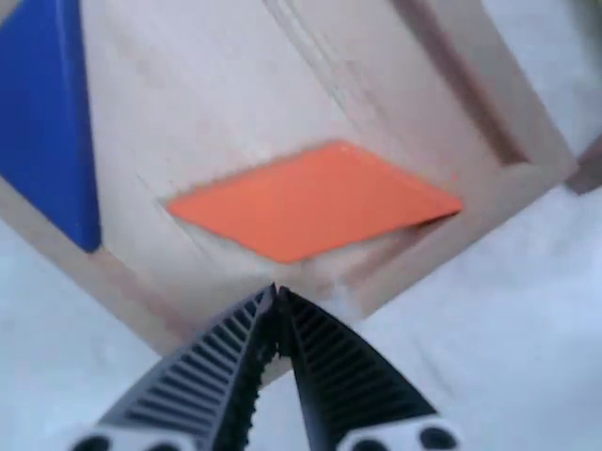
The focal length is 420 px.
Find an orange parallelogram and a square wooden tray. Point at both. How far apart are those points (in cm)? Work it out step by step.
Orange parallelogram: at (315, 198), depth ≈ 11.9 cm
Square wooden tray: at (470, 84), depth ≈ 10.8 cm
Offset in the image plane ≈ 4.8 cm
Depth offset = 11.9 - 10.8 = 1.1 cm
Total distance = √(offset in the image plane² + depth offset²) = √(4.8² + 1.1²) = 4.9 cm
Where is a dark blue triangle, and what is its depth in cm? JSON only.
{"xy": [46, 114], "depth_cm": 11.0}
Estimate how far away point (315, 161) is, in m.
0.115
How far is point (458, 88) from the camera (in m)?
0.109
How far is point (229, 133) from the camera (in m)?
0.115
